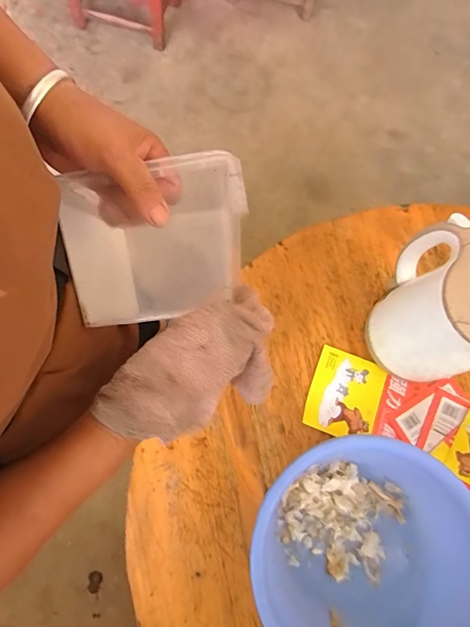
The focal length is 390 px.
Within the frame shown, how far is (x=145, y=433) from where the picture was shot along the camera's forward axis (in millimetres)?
293

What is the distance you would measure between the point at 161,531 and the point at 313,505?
0.247 m

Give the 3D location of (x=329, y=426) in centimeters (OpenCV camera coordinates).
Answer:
(15.8, 19.4, 66.0)

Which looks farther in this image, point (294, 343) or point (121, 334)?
point (294, 343)

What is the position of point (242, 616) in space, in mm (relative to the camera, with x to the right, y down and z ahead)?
(11, 466, 573)

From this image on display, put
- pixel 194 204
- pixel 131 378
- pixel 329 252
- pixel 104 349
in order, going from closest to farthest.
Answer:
1. pixel 131 378
2. pixel 104 349
3. pixel 194 204
4. pixel 329 252

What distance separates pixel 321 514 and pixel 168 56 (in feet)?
5.607

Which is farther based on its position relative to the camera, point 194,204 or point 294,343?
point 294,343

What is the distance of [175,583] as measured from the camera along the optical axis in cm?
57.7

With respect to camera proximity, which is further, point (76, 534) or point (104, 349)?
point (76, 534)

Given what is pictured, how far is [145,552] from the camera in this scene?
1.916 feet

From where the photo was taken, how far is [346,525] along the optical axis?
24.39 inches

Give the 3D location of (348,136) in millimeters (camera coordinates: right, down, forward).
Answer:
(436, -682, 1587)

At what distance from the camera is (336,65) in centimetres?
160.5

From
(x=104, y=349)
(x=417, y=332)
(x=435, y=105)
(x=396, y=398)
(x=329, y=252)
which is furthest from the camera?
(x=435, y=105)

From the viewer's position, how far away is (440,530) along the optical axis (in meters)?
0.604

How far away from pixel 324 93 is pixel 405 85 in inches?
13.02

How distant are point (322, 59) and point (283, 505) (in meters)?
1.643

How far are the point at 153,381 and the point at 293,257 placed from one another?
0.524 m

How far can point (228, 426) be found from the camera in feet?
2.144

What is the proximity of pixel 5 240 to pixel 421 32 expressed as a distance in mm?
2097

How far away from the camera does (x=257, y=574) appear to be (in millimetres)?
513

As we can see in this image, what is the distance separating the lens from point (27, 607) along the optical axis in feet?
3.289
